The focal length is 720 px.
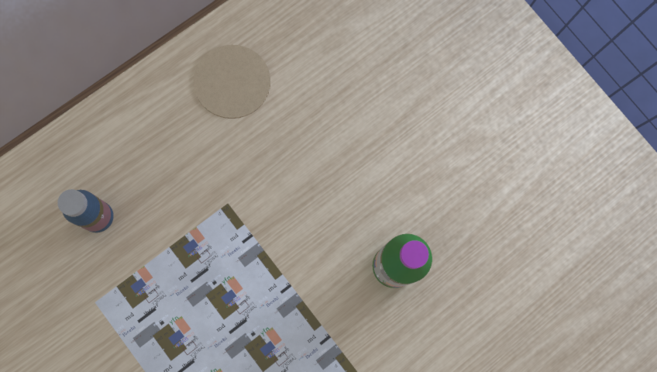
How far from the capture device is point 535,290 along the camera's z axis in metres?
0.945

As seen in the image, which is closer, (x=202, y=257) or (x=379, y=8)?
(x=202, y=257)

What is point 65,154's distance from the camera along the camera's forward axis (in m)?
0.947

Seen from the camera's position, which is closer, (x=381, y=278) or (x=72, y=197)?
(x=72, y=197)

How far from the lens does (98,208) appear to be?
0.863 meters

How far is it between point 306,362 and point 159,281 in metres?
0.214

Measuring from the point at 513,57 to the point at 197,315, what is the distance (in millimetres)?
556

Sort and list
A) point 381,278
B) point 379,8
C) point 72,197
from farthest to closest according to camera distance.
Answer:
point 379,8
point 381,278
point 72,197

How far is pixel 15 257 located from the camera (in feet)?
3.015

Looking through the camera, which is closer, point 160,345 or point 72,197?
point 72,197

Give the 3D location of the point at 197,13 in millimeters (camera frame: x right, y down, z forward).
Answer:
(-314, -415, 1724)

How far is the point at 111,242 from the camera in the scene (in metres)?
0.929

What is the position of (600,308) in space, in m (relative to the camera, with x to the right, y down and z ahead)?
(0.359, 0.162, 0.944)

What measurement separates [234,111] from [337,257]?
0.241 m

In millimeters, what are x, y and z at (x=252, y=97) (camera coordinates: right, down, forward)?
(-102, -120, 971)

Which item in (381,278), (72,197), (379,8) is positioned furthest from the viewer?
(379,8)

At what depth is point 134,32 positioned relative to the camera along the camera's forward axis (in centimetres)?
160.0

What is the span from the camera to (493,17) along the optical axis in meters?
1.015

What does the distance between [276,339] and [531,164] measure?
16.36 inches

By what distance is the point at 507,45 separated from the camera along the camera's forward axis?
3.309 feet

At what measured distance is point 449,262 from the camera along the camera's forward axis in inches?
37.25

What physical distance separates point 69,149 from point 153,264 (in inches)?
7.54

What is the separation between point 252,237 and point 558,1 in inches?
20.23
